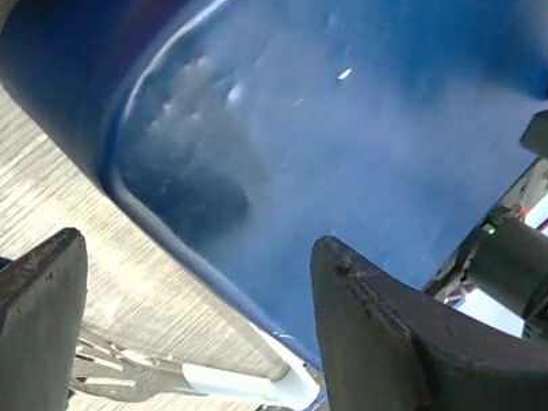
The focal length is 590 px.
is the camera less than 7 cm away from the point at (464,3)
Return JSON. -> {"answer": false}
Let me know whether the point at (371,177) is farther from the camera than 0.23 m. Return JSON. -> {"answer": false}
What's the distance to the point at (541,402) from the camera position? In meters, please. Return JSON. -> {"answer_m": 0.051}
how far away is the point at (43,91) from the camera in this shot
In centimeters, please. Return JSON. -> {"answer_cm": 13.2}
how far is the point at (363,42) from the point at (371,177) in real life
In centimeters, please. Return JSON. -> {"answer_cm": 5.0}
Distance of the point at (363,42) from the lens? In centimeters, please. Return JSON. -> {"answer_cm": 14.9}
